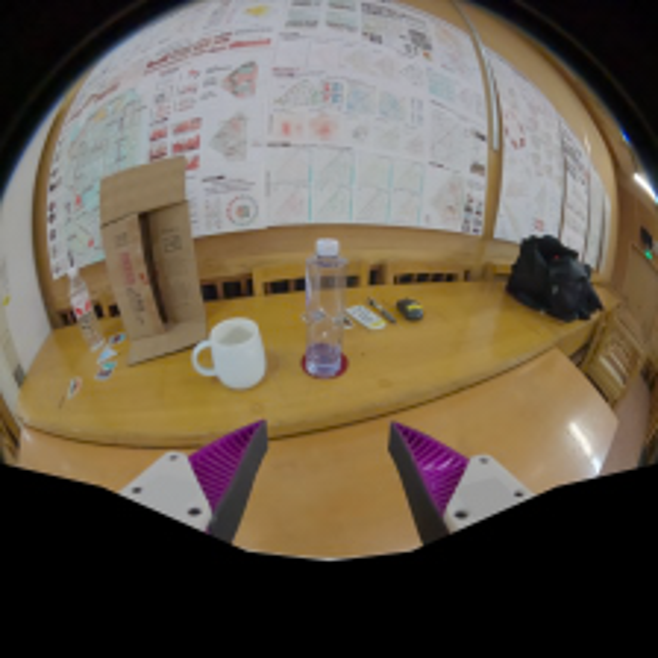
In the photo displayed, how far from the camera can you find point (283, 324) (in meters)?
0.605

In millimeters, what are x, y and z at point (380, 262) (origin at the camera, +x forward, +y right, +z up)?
(828, 170, 218)

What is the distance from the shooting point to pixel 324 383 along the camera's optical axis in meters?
0.447

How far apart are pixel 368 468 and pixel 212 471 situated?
12.92 inches

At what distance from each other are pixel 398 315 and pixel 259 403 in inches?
16.71

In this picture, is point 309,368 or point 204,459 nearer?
point 204,459

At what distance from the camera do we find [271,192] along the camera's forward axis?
1.999 feet

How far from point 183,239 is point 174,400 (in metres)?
0.341

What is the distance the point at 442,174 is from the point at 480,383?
26.68 inches

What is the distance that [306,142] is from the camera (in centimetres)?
55.8

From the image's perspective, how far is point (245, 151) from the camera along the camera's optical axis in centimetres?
52.5

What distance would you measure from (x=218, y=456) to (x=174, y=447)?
0.341 meters

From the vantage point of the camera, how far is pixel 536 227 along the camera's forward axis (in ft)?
3.161

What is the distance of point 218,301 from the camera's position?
69.3 cm

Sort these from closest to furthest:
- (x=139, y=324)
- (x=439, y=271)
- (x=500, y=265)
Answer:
(x=139, y=324) → (x=439, y=271) → (x=500, y=265)

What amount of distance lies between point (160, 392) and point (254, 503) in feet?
0.870

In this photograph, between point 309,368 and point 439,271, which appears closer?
point 309,368

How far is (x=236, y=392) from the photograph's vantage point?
0.415m

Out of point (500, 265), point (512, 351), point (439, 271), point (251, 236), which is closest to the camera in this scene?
point (512, 351)

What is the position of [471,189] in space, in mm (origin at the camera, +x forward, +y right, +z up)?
(750, 534, 521)

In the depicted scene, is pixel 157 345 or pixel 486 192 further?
pixel 486 192

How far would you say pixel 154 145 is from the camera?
0.419m

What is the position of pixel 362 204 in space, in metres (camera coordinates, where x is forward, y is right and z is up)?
(0.700, 0.099, 0.369)
